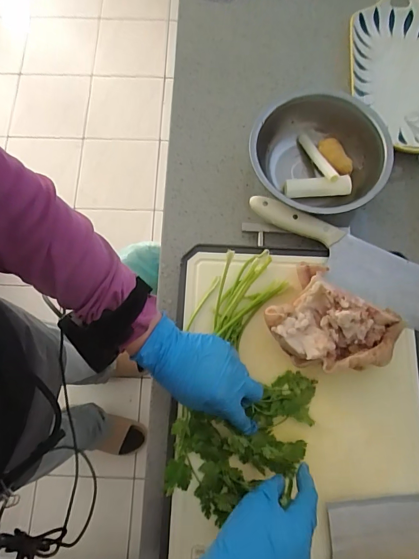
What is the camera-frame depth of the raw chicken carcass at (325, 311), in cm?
43.2
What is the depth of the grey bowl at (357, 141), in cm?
51.1
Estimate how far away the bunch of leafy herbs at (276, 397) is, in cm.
44.5
